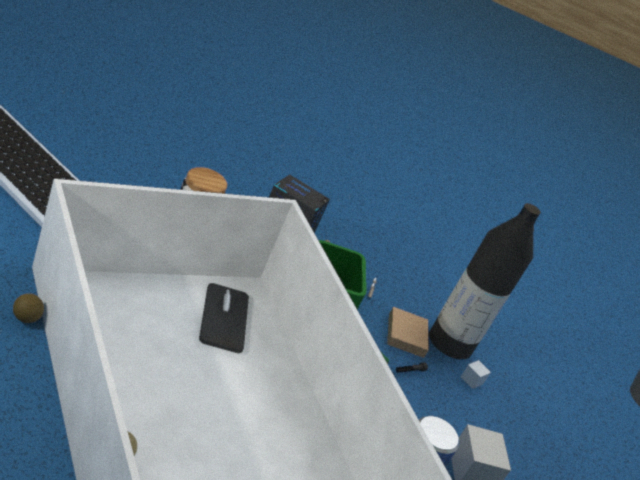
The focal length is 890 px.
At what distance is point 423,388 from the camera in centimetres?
150.2

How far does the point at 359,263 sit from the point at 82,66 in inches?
31.37

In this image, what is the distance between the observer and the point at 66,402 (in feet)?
3.837

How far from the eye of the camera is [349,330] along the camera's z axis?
131.2 centimetres

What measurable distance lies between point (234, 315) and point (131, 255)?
19.2 centimetres

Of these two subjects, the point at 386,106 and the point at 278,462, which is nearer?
the point at 278,462

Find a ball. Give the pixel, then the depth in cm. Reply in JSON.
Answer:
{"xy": [28, 308], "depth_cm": 126.2}

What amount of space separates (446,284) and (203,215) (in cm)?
58.2

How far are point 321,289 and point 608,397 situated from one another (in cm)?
65.5

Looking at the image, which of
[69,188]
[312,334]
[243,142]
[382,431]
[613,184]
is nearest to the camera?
[382,431]

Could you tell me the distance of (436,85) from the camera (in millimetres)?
2651

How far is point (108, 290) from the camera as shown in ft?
4.601

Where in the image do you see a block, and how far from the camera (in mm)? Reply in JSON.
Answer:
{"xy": [475, 374], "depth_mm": 1541}

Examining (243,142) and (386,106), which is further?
(386,106)

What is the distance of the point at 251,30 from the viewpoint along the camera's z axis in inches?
97.00

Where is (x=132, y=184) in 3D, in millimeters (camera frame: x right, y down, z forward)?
(-350, -104, 1663)

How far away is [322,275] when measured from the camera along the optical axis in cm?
138.8

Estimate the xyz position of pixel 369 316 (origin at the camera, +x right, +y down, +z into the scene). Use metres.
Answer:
(0.089, 0.138, 1.608)

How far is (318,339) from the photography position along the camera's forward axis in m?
1.388
